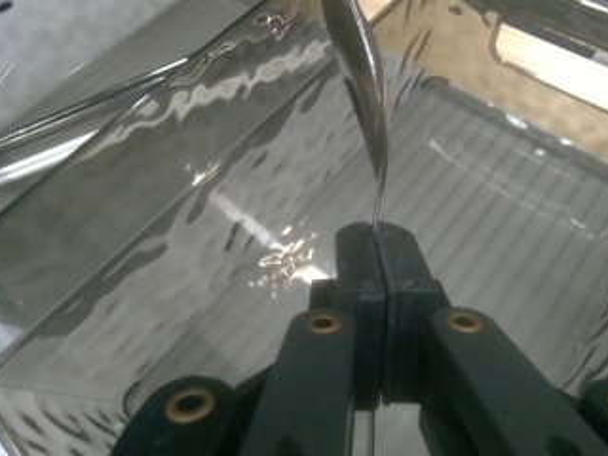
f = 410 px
Find the depth of the spot at pixel x=310, y=356.
[1] 4.1 cm [2] 6.2 cm
[2]
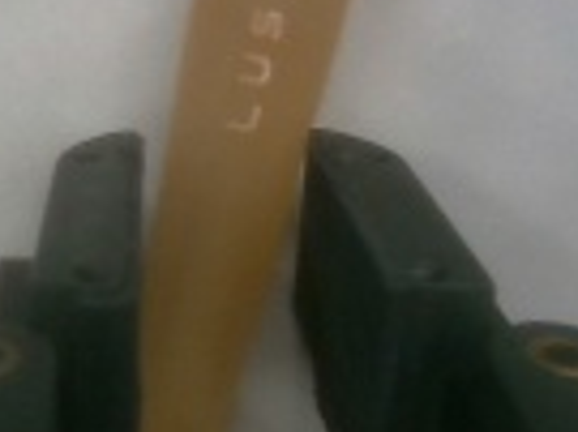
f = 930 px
Find the depth of the tan translucent utensil handle seen at x=241, y=62.
[1] 4.4 cm [2] 8.6 cm
[2]
